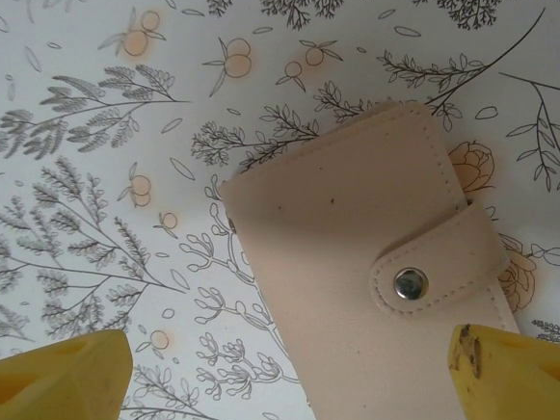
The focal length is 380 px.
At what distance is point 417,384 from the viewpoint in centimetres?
12.4

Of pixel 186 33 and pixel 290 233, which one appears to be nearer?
pixel 290 233

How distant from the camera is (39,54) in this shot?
17.1 cm

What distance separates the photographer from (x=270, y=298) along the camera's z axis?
13.6 cm

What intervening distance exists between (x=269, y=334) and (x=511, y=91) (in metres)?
0.125

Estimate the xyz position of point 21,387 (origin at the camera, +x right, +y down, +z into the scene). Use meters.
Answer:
(-0.049, 0.034, 0.072)

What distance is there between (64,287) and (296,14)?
0.162m

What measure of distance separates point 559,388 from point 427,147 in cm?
7.2

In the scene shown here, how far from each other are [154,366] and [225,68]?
5.28 inches

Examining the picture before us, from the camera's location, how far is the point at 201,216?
0.157 metres

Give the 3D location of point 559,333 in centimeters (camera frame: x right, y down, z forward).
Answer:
(9.4, 4.2, 12.5)

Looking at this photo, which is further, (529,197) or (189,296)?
(189,296)

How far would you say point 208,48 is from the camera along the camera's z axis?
148 mm

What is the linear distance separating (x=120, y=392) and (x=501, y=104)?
14.1cm

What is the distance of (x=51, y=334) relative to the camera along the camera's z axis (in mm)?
187

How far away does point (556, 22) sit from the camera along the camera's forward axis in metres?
0.115

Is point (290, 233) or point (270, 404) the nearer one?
point (290, 233)

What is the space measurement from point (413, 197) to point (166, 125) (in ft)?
0.338

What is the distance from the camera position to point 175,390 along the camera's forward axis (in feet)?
0.560

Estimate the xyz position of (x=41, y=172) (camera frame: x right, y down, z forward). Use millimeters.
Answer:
(-113, -18, 178)

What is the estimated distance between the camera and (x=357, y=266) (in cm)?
12.0
